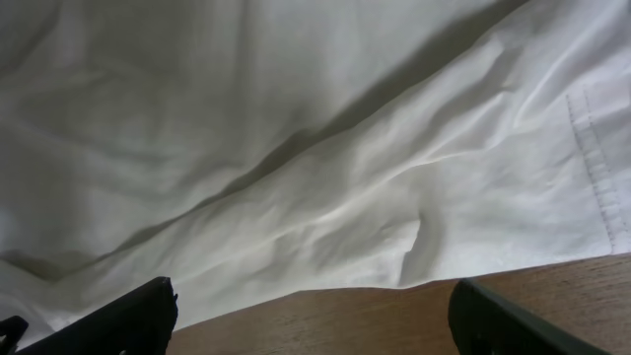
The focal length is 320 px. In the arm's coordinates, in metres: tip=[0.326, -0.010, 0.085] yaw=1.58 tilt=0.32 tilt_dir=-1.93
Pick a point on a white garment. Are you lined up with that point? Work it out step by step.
White garment: pixel (325, 187)
Spot straight below the gripper: (362, 190)
Error right in the picture ≈ -0.021 m
Error up in the picture ≈ 0.000 m
Picture right, in the arm's axes = (cos(yaw), sin(yaw)) = (cos(1.58), sin(1.58)) = (-0.009, 1.000)
Picture up, in the arm's axes = (-sin(yaw), cos(yaw)) = (-1.000, -0.009)
Move = error right * picture right + error up * picture up = -0.021 * (-0.009, 1.000) + 0.000 * (-1.000, -0.009) = (0.000, -0.021) m
Target = tip + move = (0.326, -0.010) + (0.000, -0.021) = (0.326, -0.031) m
Distance to move = sqrt(0.000^2 + (-0.021)^2) = 0.021 m
Lined up (within 0.02 m)? 0.021 >= 0.02, so no
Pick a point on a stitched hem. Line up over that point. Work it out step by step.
Stitched hem: pixel (592, 157)
Spot straight below the gripper: (362, 190)
Error right in the picture ≈ 0.101 m
Error up in the picture ≈ 0.028 m
Picture right, in the arm's axes = (cos(yaw), sin(yaw)) = (cos(1.58), sin(1.58)) = (-0.009, 1.000)
Picture up, in the arm's axes = (-sin(yaw), cos(yaw)) = (-1.000, -0.009)
Move = error right * picture right + error up * picture up = 0.101 * (-0.009, 1.000) + 0.028 * (-1.000, -0.009) = (-0.029, 0.101) m
Target = tip + move = (0.326, -0.010) + (-0.029, 0.101) = (0.297, 0.091) m
Distance to move = sqrt((-0.029)^2 + 0.101^2) = 0.105 m
Lined up before moving (within 0.02 m)? 0.105 >= 0.02, so no
